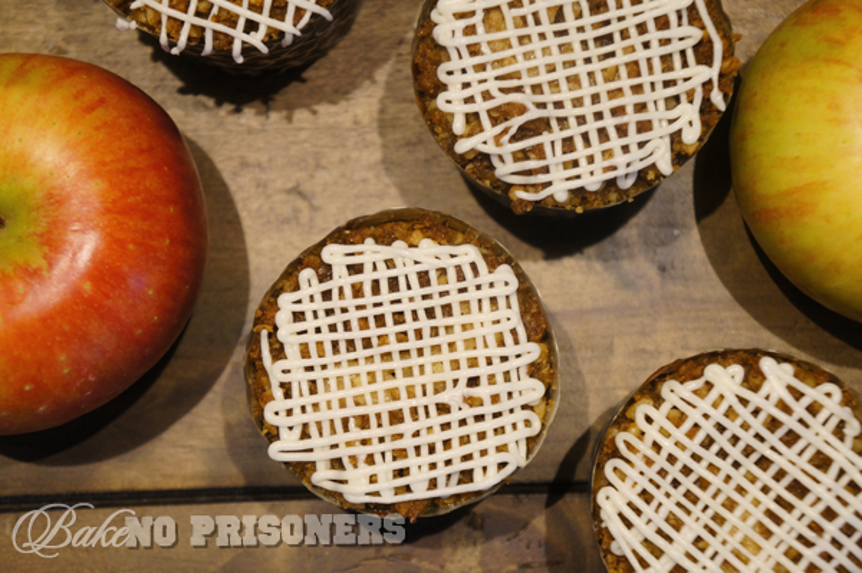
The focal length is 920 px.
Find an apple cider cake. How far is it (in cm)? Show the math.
Position in the image: (401, 366)
Edge pixels: (246, 378), (553, 352)
Size in the image = √((553 - 246)² + (378 - 352)²) = 308 px
Real size ≈ 6.8 cm
Distance = focal length · real size / size in the image = 920 · 6.8 / 308 = 20.3 cm
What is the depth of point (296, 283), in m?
0.207
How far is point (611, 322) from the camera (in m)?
0.235
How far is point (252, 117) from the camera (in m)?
0.237
